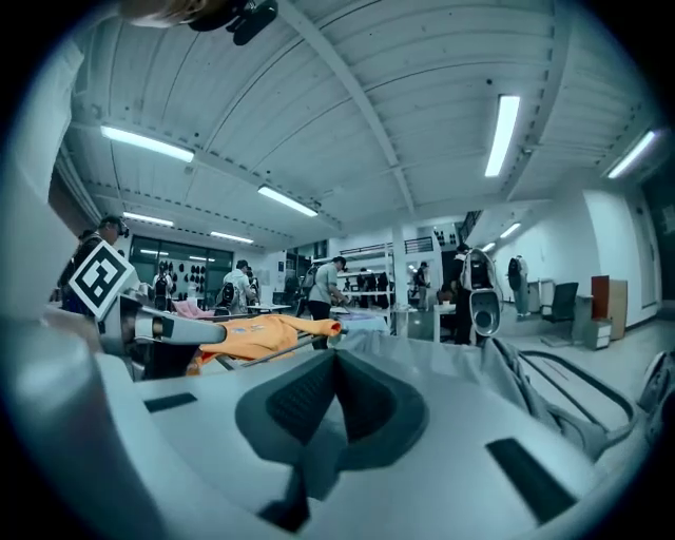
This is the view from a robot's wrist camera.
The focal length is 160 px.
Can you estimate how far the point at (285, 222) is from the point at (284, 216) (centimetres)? Close to 31.6 centimetres.
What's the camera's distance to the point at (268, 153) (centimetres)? Estimated at 175.7 centimetres.
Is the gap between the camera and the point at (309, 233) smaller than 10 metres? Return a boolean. true
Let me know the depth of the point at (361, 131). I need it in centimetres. 151.2 centimetres.
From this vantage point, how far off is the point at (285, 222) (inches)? Estimated at 157.1 inches.
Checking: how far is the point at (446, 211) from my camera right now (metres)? About 2.883 metres from the camera.
